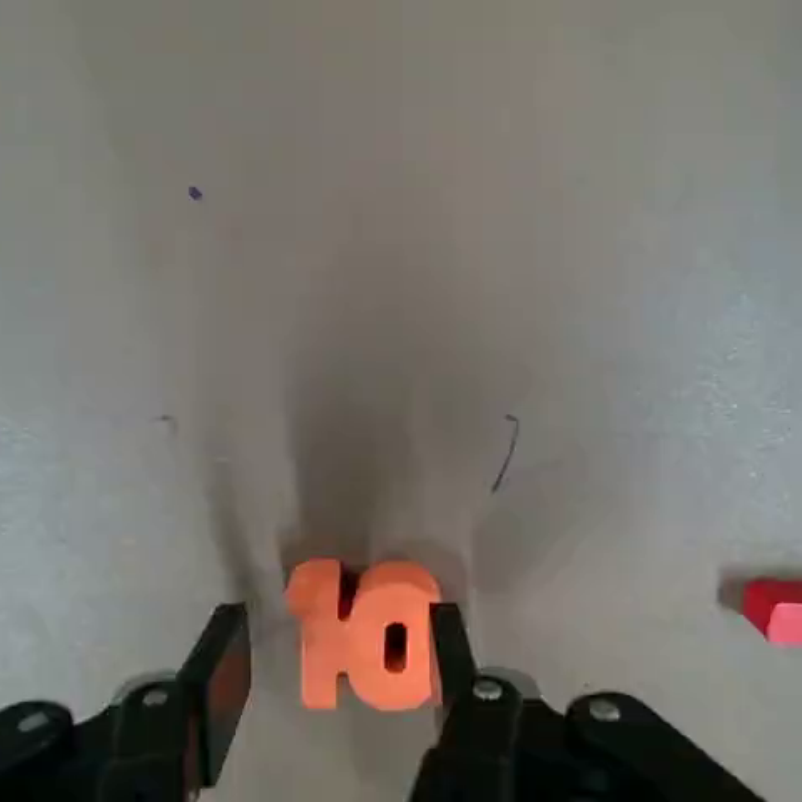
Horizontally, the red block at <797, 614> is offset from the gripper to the right.
